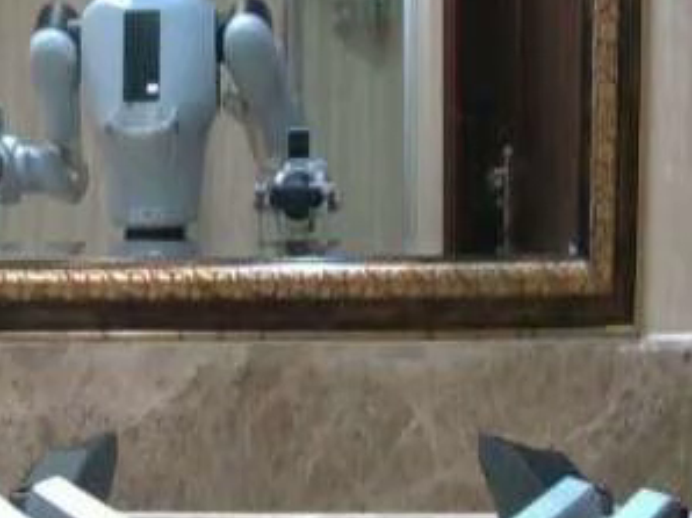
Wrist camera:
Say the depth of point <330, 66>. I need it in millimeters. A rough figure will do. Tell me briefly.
The camera sees point <330, 66> at a depth of 2726mm.
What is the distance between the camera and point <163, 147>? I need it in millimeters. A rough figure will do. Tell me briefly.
Measured from the camera, point <163, 147> is 1387mm away.
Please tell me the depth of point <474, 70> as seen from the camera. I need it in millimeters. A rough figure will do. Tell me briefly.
The distance between the lens and point <474, 70> is 1636mm.
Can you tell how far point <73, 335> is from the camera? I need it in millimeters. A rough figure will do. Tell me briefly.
The estimated depth of point <73, 335> from the camera is 677mm.
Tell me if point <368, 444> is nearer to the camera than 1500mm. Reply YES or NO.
YES
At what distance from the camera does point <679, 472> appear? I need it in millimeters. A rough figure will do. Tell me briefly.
The distance from the camera to point <679, 472> is 690mm.
